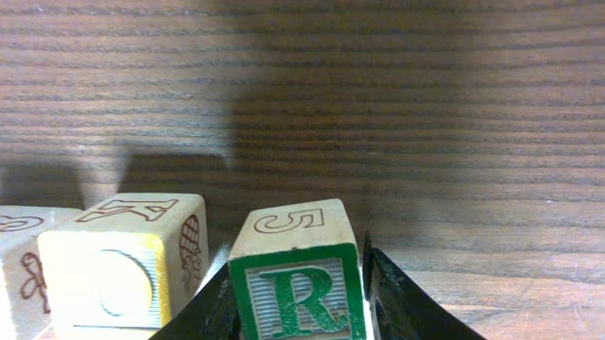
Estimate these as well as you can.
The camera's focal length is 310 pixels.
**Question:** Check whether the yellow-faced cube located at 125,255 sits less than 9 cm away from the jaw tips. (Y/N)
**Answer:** Y

